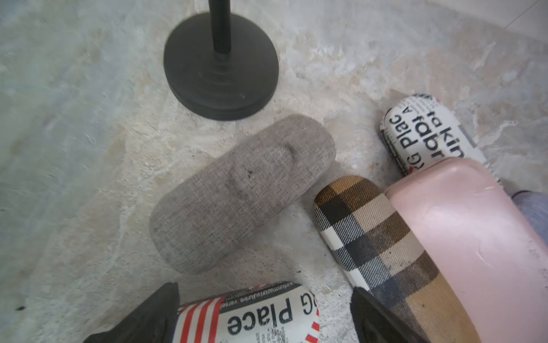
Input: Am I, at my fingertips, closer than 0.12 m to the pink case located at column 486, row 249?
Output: no
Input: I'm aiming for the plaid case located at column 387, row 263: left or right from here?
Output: Easy: right.
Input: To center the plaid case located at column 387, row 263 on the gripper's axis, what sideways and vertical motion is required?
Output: It's 0.088 m to the right and 0.026 m down.
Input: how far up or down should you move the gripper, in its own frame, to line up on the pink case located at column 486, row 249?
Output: In the gripper frame, the vertical correction needed to align with the pink case located at column 486, row 249 is 0.022 m down.
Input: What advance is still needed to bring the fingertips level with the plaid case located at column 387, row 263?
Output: The plaid case located at column 387, row 263 is 0.036 m ahead.
